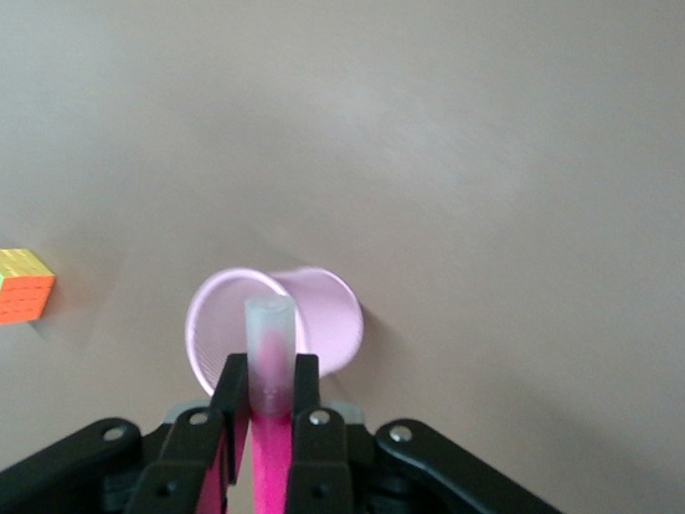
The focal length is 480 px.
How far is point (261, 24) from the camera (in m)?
0.415
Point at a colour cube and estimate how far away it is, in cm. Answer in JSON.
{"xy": [8, 284], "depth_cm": 49.1}
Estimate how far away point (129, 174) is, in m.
0.485
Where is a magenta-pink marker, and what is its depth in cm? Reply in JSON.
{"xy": [272, 345], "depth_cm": 14.1}
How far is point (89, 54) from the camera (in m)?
0.521
